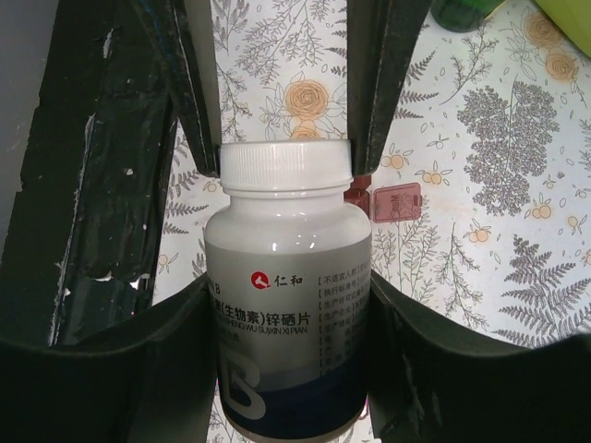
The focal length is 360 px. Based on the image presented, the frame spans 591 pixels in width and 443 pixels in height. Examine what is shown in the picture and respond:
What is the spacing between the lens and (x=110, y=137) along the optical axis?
323mm

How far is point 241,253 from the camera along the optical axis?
92 millimetres

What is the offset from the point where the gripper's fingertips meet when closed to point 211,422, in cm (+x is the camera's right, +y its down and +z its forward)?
(-6.3, 13.2, 12.7)

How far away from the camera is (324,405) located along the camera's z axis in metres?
0.101

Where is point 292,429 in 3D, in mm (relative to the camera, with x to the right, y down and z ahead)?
(-1, 57, 101)

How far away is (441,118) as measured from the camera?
12.72 inches

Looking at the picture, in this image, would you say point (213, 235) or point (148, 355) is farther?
point (213, 235)

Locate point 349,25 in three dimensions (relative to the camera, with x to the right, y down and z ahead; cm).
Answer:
(1.6, -5.8, 10.4)

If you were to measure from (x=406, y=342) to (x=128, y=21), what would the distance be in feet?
1.290

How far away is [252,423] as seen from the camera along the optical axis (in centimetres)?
10.4

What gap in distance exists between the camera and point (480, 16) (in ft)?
1.054

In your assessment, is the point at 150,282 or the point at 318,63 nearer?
the point at 150,282

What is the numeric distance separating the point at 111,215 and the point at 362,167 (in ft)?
0.899

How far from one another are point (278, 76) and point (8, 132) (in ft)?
0.816

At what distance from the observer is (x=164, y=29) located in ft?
0.244

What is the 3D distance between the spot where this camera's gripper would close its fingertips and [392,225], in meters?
0.177

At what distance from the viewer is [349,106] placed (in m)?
0.106

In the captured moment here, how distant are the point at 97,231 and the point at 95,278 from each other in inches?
1.57

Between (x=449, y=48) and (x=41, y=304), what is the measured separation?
16.65 inches

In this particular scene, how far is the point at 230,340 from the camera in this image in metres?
0.101

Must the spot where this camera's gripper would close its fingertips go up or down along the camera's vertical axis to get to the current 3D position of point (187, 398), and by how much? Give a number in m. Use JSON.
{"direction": "down", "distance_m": 0.025}

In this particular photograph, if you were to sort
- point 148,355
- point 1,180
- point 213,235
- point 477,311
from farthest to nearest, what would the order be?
point 1,180, point 477,311, point 213,235, point 148,355

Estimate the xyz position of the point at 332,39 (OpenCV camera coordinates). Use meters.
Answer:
(0.035, -0.175, 0.339)

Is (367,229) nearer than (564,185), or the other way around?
(367,229)

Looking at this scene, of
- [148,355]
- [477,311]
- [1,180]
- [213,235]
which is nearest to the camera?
[148,355]

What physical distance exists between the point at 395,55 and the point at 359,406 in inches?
3.91

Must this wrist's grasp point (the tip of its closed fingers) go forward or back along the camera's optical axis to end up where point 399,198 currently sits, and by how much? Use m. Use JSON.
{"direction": "forward", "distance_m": 0.123}
